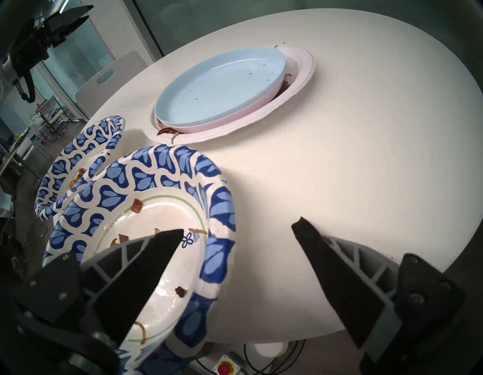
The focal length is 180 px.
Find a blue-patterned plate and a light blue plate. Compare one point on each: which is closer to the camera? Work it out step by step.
Blue-patterned plate: at (88, 151), depth ≈ 28.6 cm
Light blue plate: at (228, 81), depth ≈ 25.2 cm
Comparison: 25.2 < 28.6
Closer to the camera: light blue plate
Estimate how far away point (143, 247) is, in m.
0.080
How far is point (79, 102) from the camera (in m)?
0.771
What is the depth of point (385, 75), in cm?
18.9
